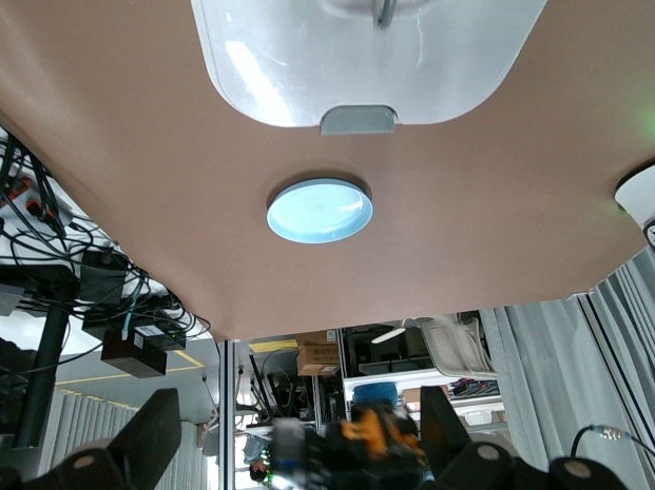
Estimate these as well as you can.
Question: What's the as-the-crow-flies distance from the surface at 563,467 to the surface at 429,199?
Answer: They're about 66.7 centimeters apart.

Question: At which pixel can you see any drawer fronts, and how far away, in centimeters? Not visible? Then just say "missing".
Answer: missing

Question: Give the pixel coordinates of a blue plate. Not visible? Then just say "missing".
Answer: 320,211

